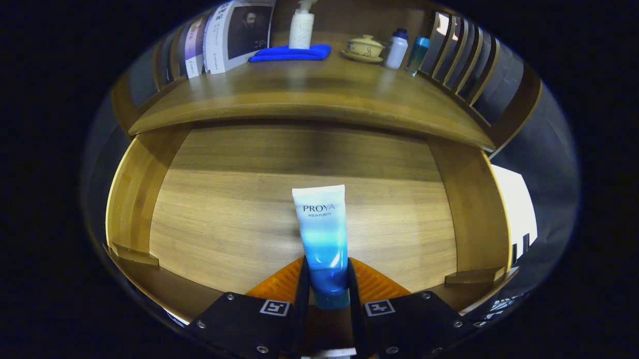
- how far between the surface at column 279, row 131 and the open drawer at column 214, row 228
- 6.9 inches
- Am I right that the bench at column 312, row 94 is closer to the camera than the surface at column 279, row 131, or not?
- yes
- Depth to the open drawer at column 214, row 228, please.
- 6.3 inches
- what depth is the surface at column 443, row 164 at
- 9.0 inches
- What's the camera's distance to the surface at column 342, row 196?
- 4.6 inches
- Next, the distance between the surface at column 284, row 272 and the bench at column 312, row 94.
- 6.6 inches
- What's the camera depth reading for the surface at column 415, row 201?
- 8.0 inches
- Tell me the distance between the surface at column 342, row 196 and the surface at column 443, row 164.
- 8.9 inches
